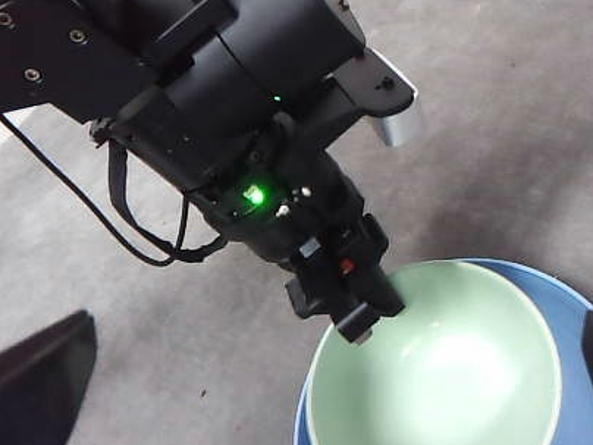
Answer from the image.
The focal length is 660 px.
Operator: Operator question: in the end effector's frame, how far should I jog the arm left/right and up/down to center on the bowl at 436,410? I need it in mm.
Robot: You'd move 57 mm right and 200 mm down.
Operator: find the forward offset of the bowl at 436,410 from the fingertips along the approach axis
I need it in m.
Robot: 0.208 m or so.
